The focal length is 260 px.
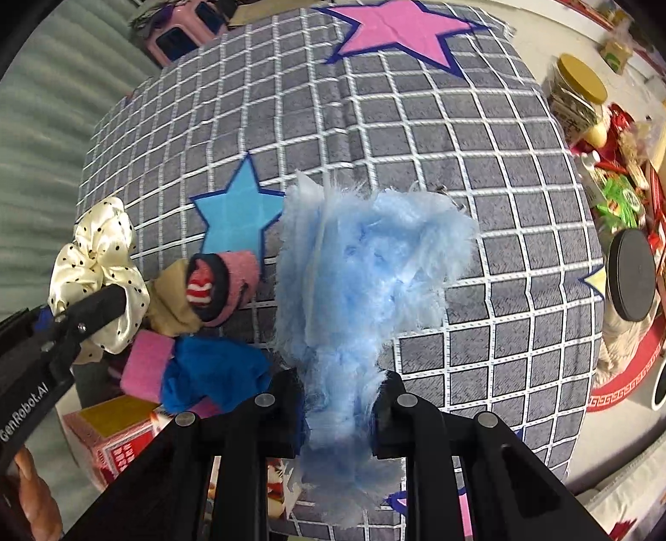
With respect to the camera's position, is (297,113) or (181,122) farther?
(181,122)

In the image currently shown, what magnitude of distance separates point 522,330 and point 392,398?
0.184 m

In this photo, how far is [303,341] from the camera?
0.090 meters

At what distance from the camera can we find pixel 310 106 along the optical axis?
24.1 cm

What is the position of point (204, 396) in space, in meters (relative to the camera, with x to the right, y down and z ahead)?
(-0.102, 0.098, 0.173)

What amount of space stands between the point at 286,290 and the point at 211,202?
0.212 meters

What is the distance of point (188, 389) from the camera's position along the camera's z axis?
0.184m

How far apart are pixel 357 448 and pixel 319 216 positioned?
83mm

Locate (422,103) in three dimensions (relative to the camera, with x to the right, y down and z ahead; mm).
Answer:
(90, -171, 217)

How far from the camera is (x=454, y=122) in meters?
0.210

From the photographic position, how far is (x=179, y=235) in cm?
26.4

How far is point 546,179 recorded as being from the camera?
0.183 meters

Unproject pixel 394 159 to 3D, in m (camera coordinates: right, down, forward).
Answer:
(0.055, -0.101, 0.220)

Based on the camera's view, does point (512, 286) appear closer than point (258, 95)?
Yes

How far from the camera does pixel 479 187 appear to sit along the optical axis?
20.3 centimetres

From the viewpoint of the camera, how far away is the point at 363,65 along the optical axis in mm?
232

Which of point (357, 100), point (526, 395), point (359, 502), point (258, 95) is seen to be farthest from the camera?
point (258, 95)

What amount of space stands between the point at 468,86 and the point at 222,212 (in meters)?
0.299

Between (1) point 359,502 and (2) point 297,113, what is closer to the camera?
(1) point 359,502

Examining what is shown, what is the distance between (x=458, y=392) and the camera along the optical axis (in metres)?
0.197

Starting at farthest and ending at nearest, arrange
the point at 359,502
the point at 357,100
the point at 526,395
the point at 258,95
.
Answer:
the point at 258,95
the point at 357,100
the point at 526,395
the point at 359,502

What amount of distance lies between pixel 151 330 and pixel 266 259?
148mm

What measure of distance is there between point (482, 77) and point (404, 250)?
11.14 inches
